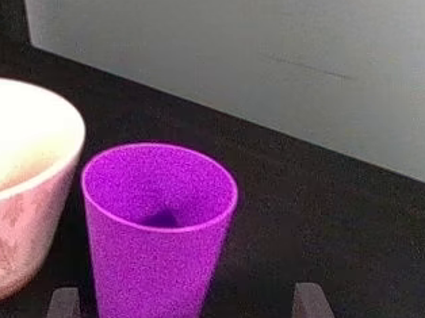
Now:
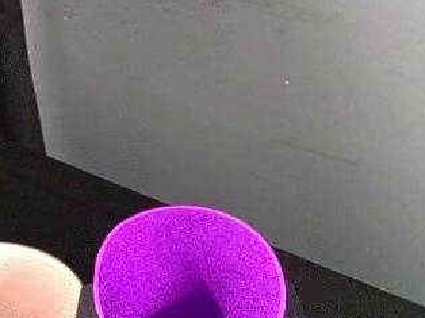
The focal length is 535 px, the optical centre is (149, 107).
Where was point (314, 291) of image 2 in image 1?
[311, 164]
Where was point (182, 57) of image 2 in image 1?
out of view
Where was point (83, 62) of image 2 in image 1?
out of view
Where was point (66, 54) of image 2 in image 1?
out of view
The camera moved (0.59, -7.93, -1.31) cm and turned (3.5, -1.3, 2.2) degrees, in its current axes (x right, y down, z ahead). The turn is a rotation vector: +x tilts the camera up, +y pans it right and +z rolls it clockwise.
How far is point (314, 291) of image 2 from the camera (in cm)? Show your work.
Same point in image 1: (311, 164)
Lens distortion: small
Corrected for the turn = (311, 164) rotated by (-3.5, 1.3, -2.2) degrees = (328, 191)
Shift in y = 191 - 291 = -100 px
Pixels from centre = 191 - 107 = 84 px
Depth = (focal length × move down - pixels from centre × move ahead) / shift = (535 × (-7.93) - 84 × (-1.31)) / (-100) = (-4242.55 - (-110.04)) / (-100) = -4132.51 / (-100) = 41.3 cm
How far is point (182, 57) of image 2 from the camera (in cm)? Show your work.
Same point in image 1: out of view, so can't triangulate
Depth ≈ 81.7 cm
